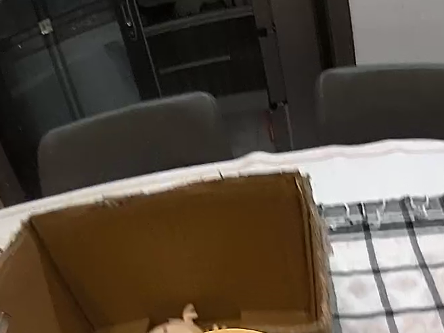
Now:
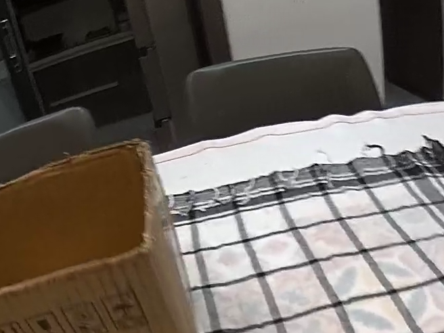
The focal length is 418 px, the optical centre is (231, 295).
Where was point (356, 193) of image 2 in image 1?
out of view
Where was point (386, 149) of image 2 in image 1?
out of view
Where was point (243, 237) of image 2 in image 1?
[373, 267]
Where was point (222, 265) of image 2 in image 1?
[351, 295]
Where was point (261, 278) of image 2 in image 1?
[390, 317]
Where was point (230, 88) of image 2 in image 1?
[360, 93]
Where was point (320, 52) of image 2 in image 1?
out of view
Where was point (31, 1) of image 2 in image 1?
out of view
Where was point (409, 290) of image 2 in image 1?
out of view
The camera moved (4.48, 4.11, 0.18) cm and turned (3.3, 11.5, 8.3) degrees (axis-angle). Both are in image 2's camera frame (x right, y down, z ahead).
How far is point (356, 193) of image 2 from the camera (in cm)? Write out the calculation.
Same point in image 1: out of view, so can't triangulate
Estimated depth ≈ 46.4 cm
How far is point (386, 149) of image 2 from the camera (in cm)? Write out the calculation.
Same point in image 1: out of view, so can't triangulate
Estimated depth ≈ 54.5 cm
